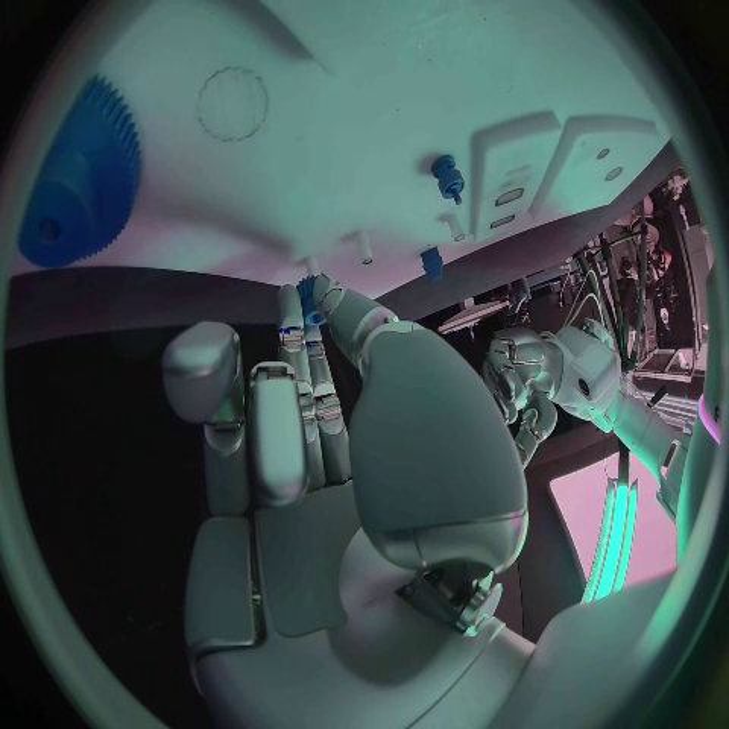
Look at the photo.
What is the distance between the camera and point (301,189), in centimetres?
~8.4 cm.
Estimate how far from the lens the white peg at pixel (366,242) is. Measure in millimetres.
~136 mm.
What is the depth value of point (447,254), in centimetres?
~21.2 cm.
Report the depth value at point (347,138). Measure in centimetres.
~6.6 cm.
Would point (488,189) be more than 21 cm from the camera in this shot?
No.
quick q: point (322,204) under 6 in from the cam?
Yes.
